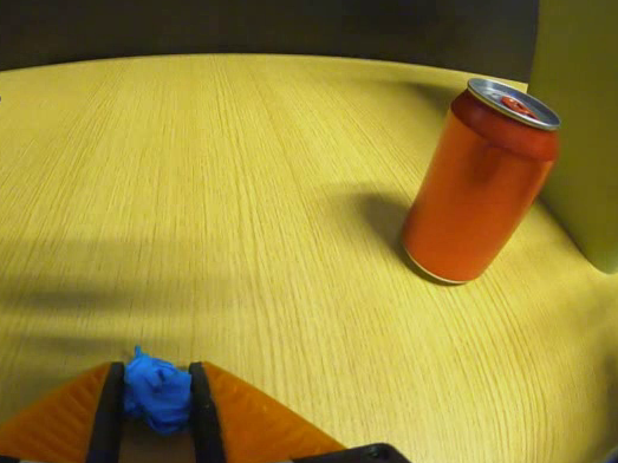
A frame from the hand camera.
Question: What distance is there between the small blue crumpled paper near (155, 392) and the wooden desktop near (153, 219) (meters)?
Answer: 0.118 meters

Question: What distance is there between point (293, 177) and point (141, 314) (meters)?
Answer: 0.147 meters

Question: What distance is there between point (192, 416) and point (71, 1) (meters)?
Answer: 0.447 meters

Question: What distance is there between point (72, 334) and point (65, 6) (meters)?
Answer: 0.399 meters

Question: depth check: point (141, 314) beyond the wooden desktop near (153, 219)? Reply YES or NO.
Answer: NO

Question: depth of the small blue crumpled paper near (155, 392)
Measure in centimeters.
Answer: 11.6 centimeters

